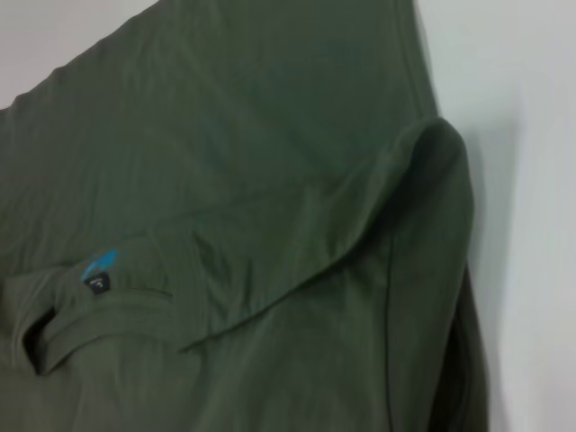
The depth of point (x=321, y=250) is 30.4 centimeters.
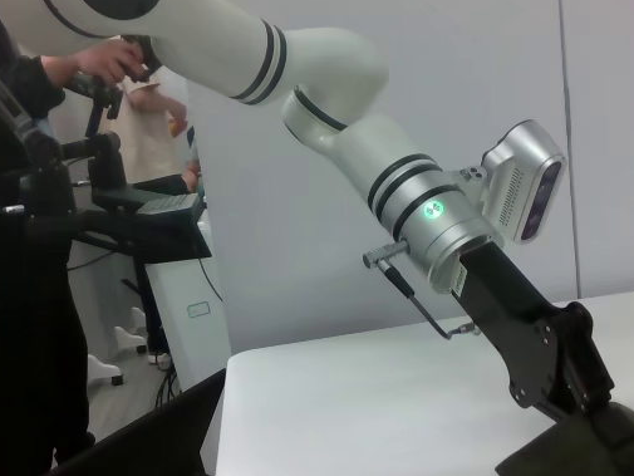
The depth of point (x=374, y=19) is 81.5 centimeters.
